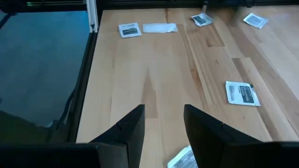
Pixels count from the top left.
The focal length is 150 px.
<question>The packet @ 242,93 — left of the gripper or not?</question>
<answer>No.</answer>
